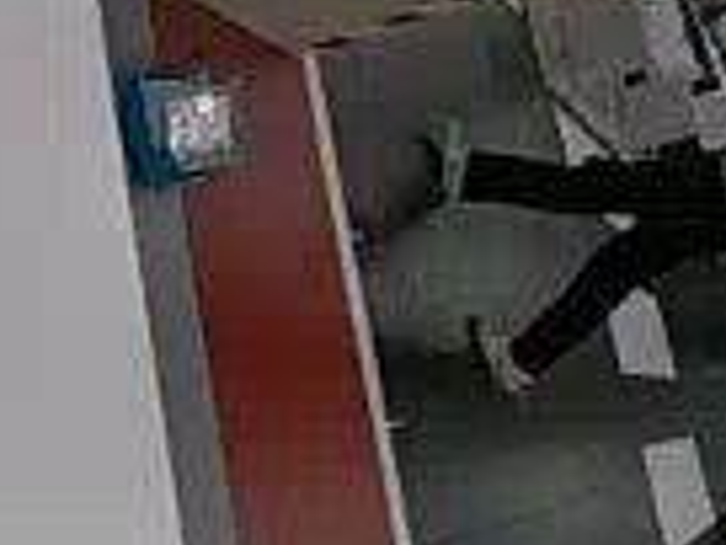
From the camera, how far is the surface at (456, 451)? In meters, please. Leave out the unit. 3.900
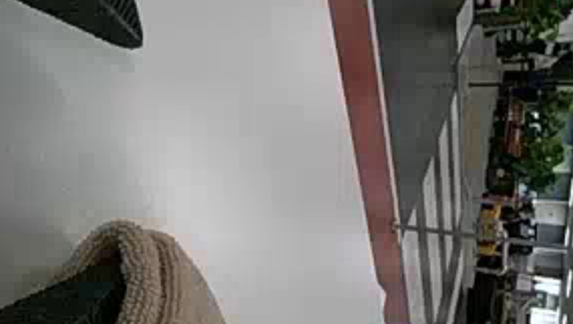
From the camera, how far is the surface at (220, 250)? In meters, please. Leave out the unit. 0.284
